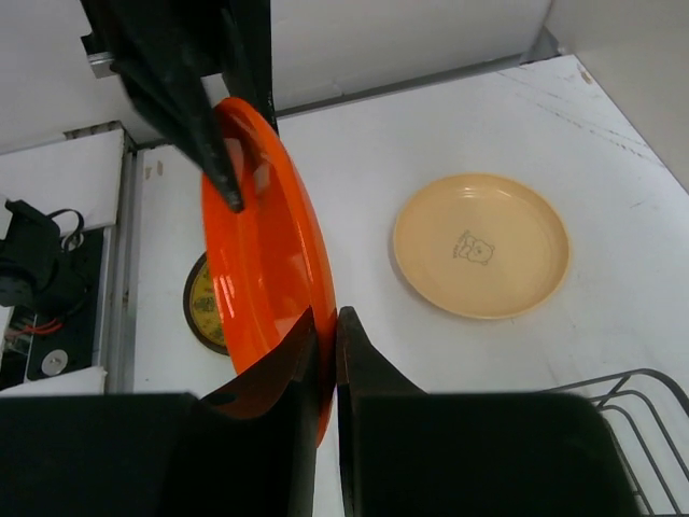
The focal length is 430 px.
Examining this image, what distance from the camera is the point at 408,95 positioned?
662 mm

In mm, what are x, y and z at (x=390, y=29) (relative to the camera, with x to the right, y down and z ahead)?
(71, -377, 687)

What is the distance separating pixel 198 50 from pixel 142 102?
0.142 ft

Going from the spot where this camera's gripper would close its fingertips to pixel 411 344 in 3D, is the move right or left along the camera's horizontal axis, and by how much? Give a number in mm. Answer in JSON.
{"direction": "right", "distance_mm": 76}

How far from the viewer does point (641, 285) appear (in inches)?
18.47

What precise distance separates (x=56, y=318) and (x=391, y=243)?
16.30 inches

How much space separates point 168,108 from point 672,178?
60.8 cm

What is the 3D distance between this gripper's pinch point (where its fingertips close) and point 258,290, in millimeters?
78

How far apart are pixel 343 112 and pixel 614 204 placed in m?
0.40

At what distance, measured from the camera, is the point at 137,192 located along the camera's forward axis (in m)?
0.61

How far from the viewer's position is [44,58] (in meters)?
0.60

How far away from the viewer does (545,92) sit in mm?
636

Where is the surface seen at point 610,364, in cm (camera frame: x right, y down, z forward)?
(27.0, 10.5, 43.1)

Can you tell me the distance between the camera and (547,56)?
74.4 cm

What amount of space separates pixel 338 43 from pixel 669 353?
2.029ft

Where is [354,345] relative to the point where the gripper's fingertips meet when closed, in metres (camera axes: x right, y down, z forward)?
(0.007, 0.001, -0.045)

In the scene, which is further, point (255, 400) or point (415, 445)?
point (255, 400)

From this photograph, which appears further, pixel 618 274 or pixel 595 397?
pixel 618 274

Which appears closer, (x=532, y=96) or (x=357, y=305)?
(x=357, y=305)

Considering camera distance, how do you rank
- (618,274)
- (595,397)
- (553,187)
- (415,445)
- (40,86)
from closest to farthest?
1. (415,445)
2. (595,397)
3. (618,274)
4. (553,187)
5. (40,86)

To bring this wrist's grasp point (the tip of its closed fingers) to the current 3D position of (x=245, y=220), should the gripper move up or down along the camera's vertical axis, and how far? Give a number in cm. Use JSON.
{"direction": "up", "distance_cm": 4.0}

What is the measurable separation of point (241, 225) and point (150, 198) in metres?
0.46

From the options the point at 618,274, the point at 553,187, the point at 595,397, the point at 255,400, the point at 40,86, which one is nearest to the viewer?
the point at 255,400

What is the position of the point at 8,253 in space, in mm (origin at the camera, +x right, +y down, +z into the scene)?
(-323, -8, 401)

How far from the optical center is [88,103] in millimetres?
667

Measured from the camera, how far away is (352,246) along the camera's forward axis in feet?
1.74

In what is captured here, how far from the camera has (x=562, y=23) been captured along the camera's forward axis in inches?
27.10
